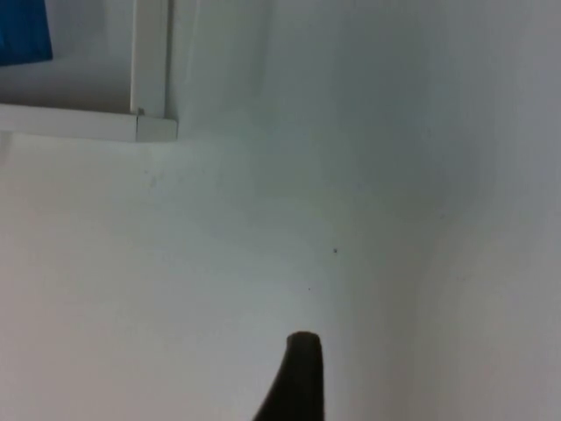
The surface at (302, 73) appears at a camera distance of 30.8 cm.
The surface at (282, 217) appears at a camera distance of 31.3 cm.
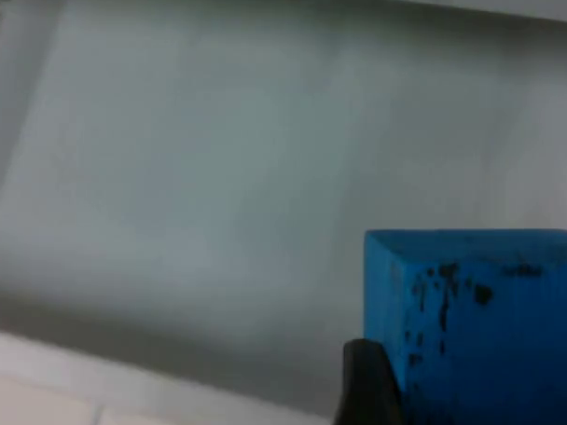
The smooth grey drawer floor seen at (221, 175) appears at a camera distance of 27.4 cm.
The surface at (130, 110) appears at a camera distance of 28.7 cm.
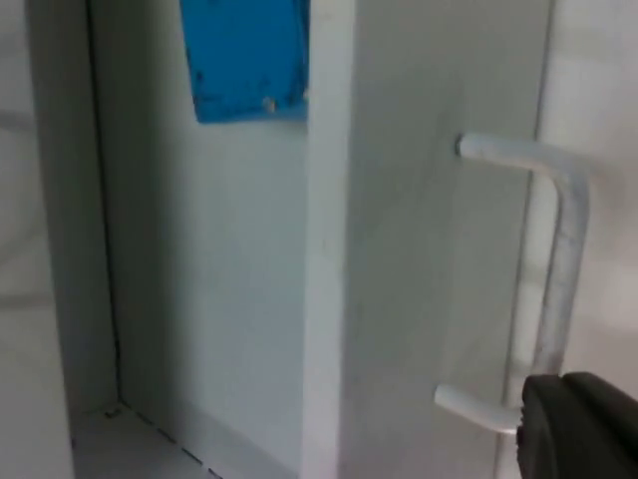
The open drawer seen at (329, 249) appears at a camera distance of 12.7 cm.
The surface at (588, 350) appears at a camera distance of 16.4 cm.
